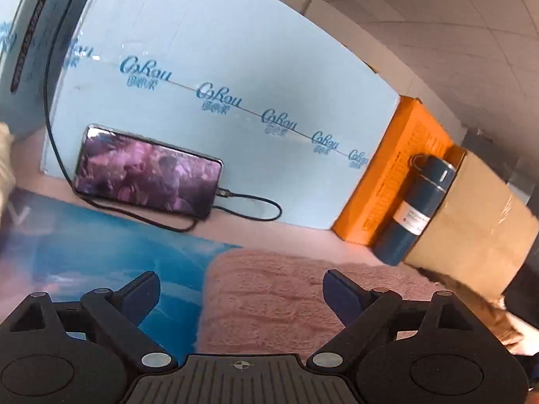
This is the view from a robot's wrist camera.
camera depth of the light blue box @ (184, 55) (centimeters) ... 27
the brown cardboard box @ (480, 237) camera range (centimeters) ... 52
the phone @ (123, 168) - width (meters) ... 0.07
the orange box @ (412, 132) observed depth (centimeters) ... 45
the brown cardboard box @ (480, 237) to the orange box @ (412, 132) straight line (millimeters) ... 335
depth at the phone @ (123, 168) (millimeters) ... 284
